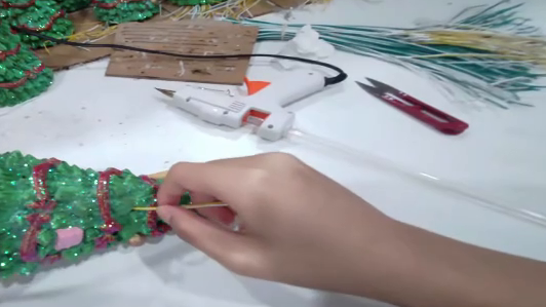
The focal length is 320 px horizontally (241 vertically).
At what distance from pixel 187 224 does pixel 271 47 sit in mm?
326

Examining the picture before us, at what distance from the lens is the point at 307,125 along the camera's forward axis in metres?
0.327

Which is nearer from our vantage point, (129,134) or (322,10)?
(129,134)

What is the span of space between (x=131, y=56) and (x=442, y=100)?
31.7 centimetres

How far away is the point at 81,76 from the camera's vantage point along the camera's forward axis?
33.9cm

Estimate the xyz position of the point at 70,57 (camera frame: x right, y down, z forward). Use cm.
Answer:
(-25.1, -17.0, 35.8)

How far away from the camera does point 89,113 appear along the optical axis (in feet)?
0.987

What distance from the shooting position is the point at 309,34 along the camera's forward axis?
0.387m

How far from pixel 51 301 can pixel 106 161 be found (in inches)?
5.78

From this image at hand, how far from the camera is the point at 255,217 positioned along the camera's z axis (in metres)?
0.142

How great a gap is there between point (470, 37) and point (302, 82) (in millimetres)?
183

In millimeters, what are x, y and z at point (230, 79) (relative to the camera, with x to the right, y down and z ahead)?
(-43, -105, 354)

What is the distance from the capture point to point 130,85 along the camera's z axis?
0.337 metres

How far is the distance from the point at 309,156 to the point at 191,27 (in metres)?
0.259

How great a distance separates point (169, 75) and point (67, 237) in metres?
0.269

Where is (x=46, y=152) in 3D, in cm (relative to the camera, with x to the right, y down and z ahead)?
(-20.8, -0.1, 25.8)

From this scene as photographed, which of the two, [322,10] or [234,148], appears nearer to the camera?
[234,148]

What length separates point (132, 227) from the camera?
0.184m

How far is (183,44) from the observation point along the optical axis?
0.373m

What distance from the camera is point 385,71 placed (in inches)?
15.23
